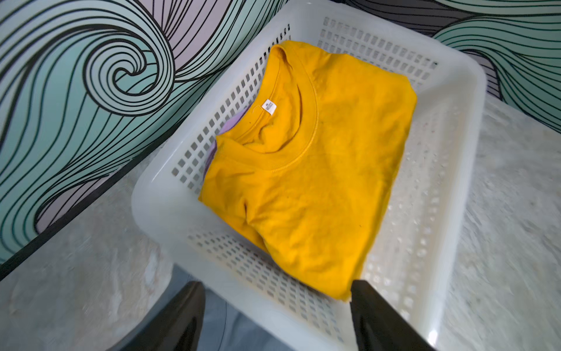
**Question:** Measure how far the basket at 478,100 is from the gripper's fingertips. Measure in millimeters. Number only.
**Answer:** 285

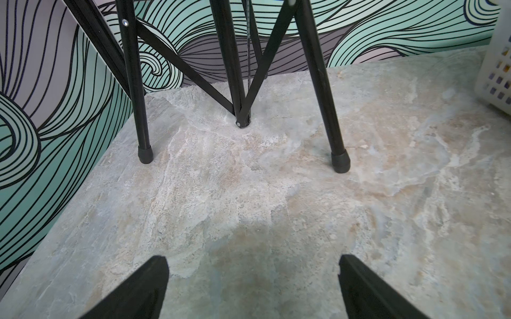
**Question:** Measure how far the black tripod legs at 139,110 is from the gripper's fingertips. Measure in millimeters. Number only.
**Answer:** 211

